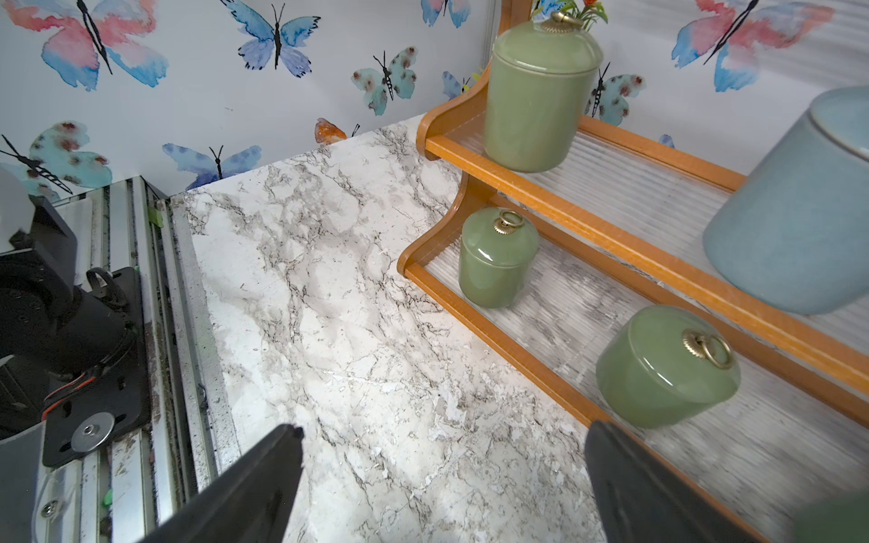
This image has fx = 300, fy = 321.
Input: In a straight line, how far is the blue canister @ 785,238 from the fingertips? Tell me briefly.
Output: approx 20.2 centimeters
